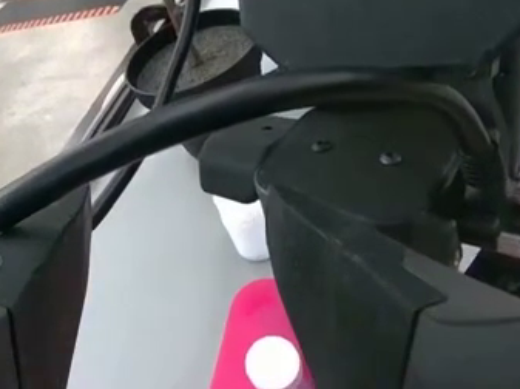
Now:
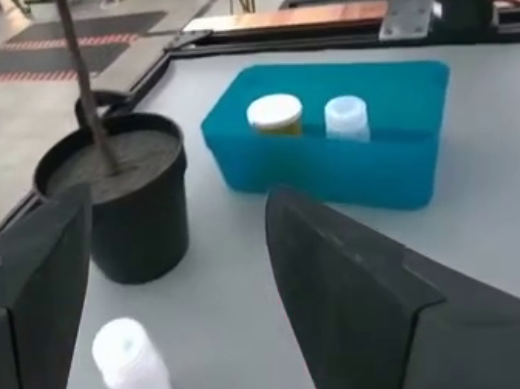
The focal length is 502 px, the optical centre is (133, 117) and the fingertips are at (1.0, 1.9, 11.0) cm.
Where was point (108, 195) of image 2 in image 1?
[195, 82]
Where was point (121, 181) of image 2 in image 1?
[204, 69]
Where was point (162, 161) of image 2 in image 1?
[239, 48]
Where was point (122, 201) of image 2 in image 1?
[207, 84]
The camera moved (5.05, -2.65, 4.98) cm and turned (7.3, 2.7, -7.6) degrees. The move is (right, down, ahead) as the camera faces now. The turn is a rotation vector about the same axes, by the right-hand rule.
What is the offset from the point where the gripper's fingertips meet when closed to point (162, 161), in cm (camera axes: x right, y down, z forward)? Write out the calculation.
Same point in image 1: (239, 48)
Lens distortion: small
Without the rotation = (239, 48) rotated by (-7.3, -2.7, 7.6) degrees = (218, 125)
Disparity in x = 218 - 162 = 56 px
Pixels from centre = 218 - 133 = 85 px
Depth = (focal length · move right - pixels from centre · move ahead) / disparity = (502 · 5.05 - 85 · 4.98) / 56 = (2535.1 - 423.3) / 56 = 2111.8 / 56 = 37.7 cm
Right of the camera = (x - centre x) · depth / focal length = (162 - 133) · 37.7 / 502 = 2.2 cm
Down from the camera = (y - centre y) · depth / focal length = (161 - 117) · 37.7 / 502 = 3.3 cm
From the fingertips = (right, down, depth) - fingertips = (2.2, 3.3, 37.7) - (1.0, 1.9, 11.0) = (1.2, 1.4, 26.7) cm
Between the fingers? no
